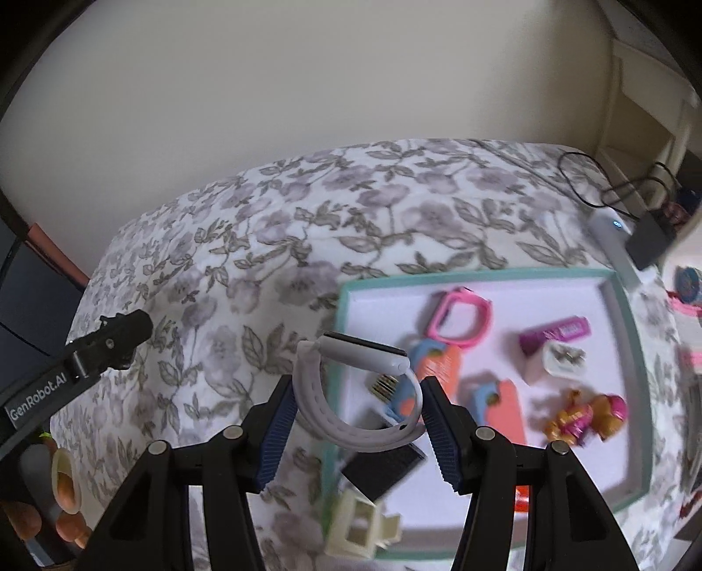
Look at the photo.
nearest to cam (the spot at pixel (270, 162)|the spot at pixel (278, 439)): the spot at pixel (278, 439)
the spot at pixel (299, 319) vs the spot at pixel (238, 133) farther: the spot at pixel (238, 133)
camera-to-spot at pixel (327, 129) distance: 40.9 centimetres
